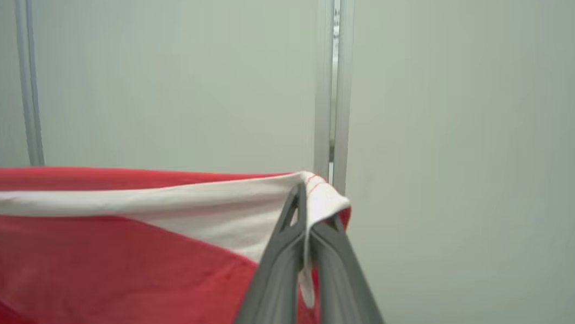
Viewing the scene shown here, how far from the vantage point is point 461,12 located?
417 mm

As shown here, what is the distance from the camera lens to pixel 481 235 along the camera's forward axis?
17.61 inches

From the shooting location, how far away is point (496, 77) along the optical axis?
0.416 meters

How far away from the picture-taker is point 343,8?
0.469m

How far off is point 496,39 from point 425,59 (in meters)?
0.111

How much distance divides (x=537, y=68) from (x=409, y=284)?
43.1 centimetres

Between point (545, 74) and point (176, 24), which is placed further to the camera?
point (176, 24)

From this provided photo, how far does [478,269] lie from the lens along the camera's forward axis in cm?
45.5

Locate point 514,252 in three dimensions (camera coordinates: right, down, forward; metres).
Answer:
(0.401, 0.160, 0.438)

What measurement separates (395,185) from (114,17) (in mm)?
652

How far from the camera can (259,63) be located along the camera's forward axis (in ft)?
1.687

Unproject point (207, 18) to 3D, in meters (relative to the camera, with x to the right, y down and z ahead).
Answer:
(-0.152, -0.273, 0.517)

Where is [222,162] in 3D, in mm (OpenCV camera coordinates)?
(-130, 0, 547)

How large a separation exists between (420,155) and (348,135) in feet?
0.429

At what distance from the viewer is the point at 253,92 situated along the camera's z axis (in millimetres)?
520

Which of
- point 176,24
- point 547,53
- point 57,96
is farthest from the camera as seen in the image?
point 57,96

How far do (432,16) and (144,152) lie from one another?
62.5cm

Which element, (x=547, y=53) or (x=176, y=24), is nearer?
(x=547, y=53)

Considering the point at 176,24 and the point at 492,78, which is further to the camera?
the point at 176,24

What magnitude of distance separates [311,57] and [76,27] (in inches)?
20.50

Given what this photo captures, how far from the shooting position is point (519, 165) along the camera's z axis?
16.64 inches

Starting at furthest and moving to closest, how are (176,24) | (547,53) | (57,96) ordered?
(57,96)
(176,24)
(547,53)

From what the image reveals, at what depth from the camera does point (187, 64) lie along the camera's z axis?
0.536 m
